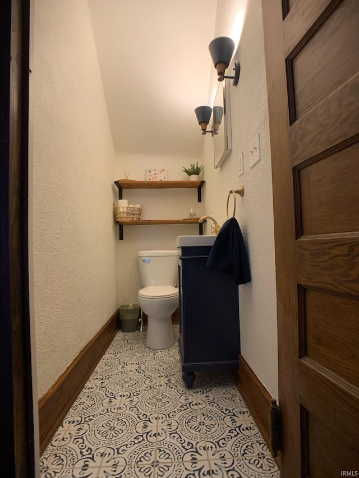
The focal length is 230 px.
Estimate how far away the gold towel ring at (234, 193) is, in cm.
121.8
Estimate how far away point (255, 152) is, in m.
1.026
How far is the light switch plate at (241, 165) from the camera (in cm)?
122.4
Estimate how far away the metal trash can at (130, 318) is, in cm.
225.4
